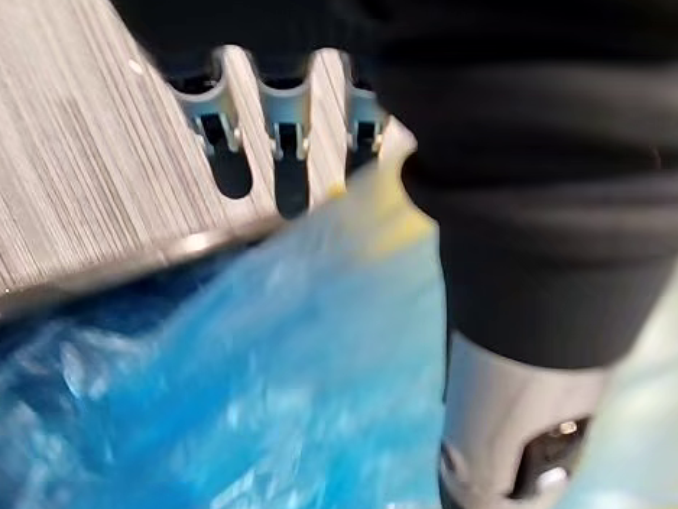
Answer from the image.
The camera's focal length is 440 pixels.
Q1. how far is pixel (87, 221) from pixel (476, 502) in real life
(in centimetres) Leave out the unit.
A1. 56.0

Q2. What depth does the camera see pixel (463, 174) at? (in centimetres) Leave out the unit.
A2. 5.6

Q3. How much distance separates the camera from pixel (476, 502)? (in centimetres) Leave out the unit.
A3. 7.5

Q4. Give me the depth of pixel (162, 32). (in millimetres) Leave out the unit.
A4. 74

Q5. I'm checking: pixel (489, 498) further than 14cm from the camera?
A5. no

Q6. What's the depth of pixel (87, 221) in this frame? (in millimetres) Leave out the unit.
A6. 525

